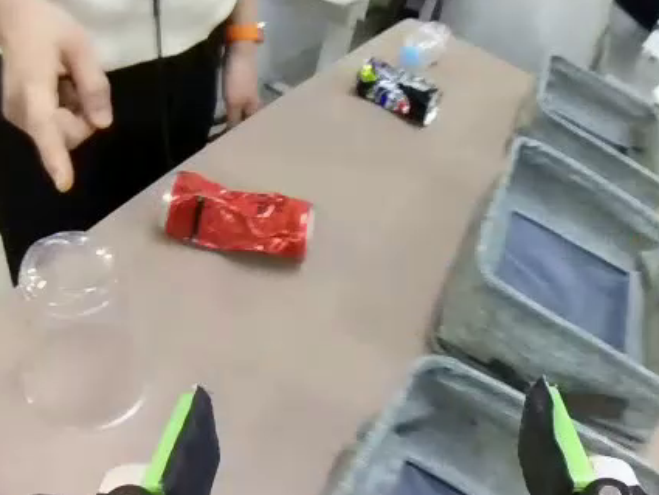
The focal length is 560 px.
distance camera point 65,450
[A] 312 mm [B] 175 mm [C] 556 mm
[A]
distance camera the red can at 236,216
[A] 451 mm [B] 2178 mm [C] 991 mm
[A]
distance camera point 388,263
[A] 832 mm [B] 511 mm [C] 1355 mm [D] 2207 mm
[B]
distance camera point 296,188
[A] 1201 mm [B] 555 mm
[B]
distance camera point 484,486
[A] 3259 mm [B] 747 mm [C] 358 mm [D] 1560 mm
[C]
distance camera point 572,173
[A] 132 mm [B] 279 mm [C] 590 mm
[C]
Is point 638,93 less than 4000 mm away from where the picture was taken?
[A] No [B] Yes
[B]
